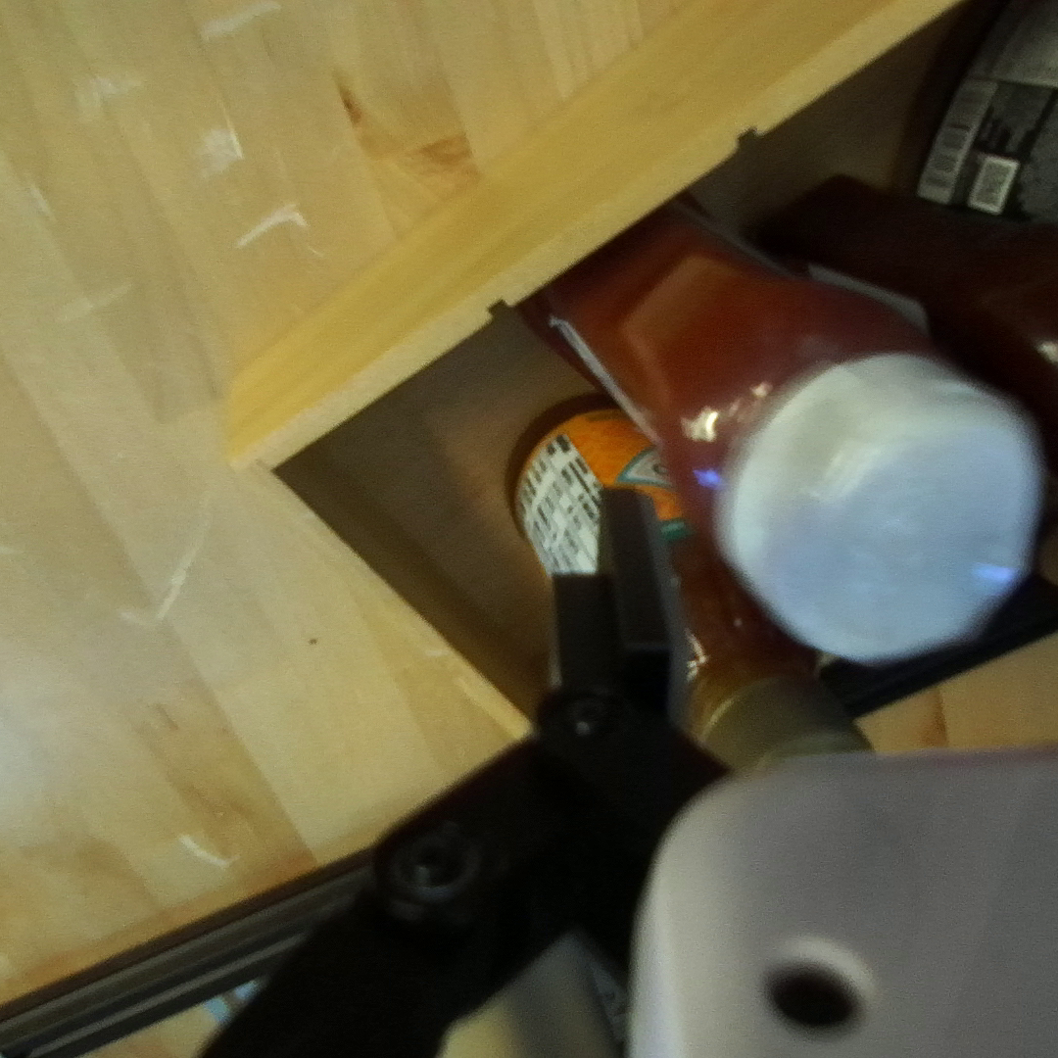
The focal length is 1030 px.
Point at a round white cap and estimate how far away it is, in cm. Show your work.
Location: (882, 490)
Opposite edges: (788, 630), (980, 385)
Size in pixels = √((980 − 788)² + (630 − 385)²) = 311 px
Real size ≈ 4.8 cm
Depth = focal length × real size / size in pixels = 1030 × 4.8 / 311 = 15.9 cm
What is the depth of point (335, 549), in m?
0.258
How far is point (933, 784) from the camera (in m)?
0.090
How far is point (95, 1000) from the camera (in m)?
0.375
